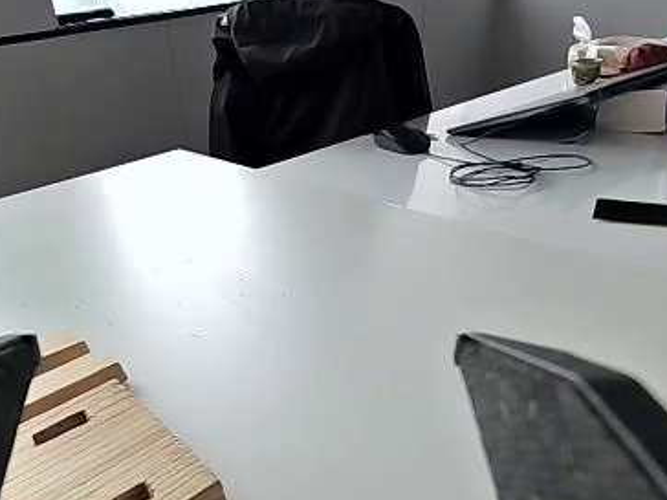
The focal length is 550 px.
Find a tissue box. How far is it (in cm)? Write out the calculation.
Location: (656, 108)
Edge pixels: (645, 91), (658, 133)
Span in the image = √((658 − 645)² + (133 − 91)²) = 44 px
Actual span ≈ 6.3 cm
Depth = focal length × actual span ÷ span in the image = 550 × 6.3 ÷ 44 = 78.8 cm
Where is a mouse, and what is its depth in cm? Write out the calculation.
Location: (400, 136)
Edge pixels: (374, 139), (429, 139)
Span in the image = 429 − 374 = 55 px
Actual span ≈ 8.7 cm
Depth = focal length × actual span ÷ span in the image = 550 × 8.7 ÷ 55 = 87.0 cm
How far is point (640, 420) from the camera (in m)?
0.063
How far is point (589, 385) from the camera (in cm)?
6.8
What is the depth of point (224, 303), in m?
0.524
